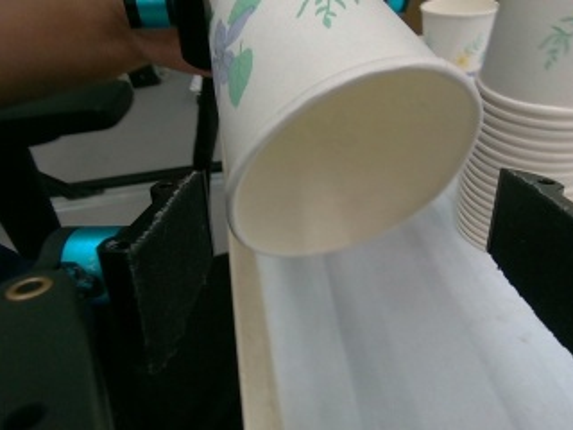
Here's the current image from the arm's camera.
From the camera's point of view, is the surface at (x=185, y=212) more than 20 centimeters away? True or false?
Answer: false
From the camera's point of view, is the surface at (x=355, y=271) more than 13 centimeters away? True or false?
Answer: true
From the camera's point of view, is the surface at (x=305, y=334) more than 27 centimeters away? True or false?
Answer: false
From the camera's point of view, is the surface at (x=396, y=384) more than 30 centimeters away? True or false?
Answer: false
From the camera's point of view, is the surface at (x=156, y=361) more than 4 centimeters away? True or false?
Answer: true
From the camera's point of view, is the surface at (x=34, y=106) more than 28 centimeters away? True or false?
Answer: true
